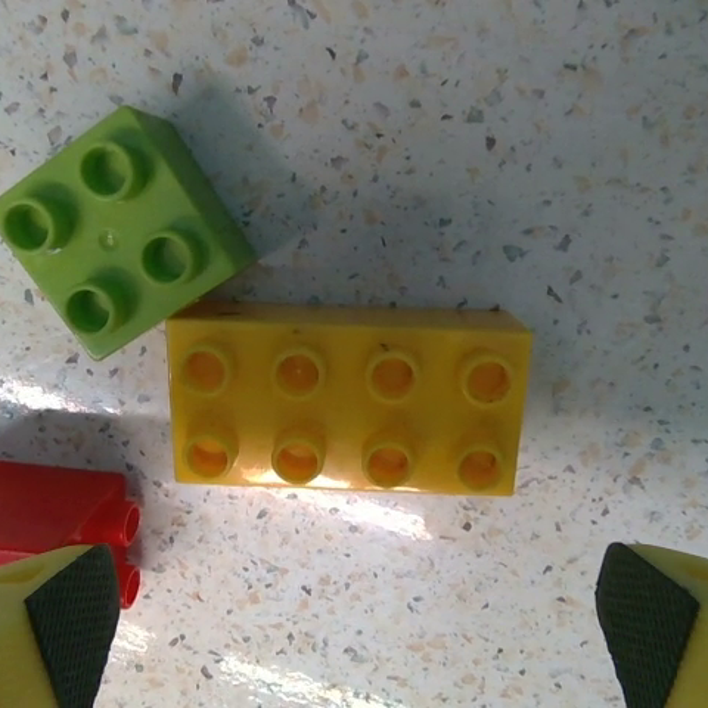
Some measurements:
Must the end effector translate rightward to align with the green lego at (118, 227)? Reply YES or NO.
NO

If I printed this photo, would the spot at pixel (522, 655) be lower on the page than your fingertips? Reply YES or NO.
YES.

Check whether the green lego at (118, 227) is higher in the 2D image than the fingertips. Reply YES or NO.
YES.

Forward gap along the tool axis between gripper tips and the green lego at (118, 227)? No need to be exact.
Close to 3 cm.

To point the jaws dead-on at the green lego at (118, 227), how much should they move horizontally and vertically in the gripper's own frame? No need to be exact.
The gripper should go 4 cm to the left and 5 cm up.

